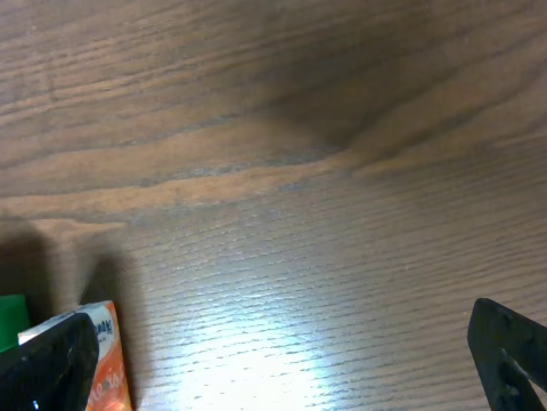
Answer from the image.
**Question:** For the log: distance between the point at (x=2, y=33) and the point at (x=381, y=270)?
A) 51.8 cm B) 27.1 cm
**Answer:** B) 27.1 cm

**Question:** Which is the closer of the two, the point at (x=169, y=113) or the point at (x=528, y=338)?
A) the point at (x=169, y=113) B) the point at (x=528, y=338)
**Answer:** B) the point at (x=528, y=338)

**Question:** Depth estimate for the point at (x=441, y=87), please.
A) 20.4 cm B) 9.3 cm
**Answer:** A) 20.4 cm

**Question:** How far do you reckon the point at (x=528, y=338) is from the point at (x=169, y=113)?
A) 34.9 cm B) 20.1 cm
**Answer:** B) 20.1 cm

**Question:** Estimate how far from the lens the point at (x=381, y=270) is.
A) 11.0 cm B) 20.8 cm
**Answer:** B) 20.8 cm

